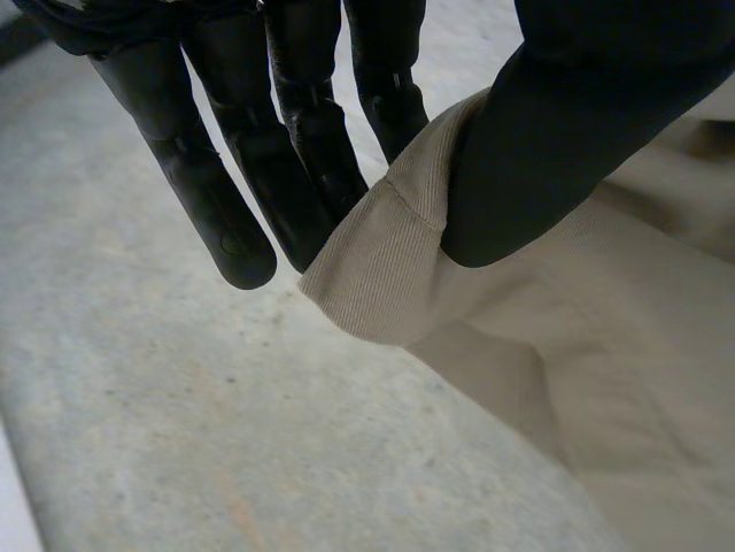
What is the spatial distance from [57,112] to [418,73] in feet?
2.461

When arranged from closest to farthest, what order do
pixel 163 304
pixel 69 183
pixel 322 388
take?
pixel 322 388 < pixel 163 304 < pixel 69 183

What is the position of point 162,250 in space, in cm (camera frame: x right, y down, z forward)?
(-33.6, -4.9, 73.3)

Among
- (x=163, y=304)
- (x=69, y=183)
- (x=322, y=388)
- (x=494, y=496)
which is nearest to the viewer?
(x=494, y=496)

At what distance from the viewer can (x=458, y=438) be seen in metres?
0.536

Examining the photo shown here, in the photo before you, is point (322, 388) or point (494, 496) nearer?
point (494, 496)

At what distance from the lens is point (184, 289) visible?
693mm

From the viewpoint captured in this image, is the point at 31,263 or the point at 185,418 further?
the point at 31,263

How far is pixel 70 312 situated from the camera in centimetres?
70.9

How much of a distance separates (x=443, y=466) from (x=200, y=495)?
0.302 m

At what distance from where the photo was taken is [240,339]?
64.0 centimetres

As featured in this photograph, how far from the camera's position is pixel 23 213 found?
2.694 feet

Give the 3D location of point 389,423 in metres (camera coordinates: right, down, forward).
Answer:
(0.026, 0.178, 0.556)

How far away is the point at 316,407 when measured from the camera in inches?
22.83

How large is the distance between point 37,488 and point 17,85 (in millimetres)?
888

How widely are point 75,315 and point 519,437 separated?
0.675m

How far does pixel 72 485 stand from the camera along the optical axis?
1.928 ft

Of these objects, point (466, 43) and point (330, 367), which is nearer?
point (330, 367)

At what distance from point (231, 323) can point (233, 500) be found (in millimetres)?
235

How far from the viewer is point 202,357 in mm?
638

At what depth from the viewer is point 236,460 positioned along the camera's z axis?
0.568 metres

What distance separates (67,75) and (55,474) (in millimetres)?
850

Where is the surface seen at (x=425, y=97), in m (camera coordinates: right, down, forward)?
(0.101, -0.324, 0.799)
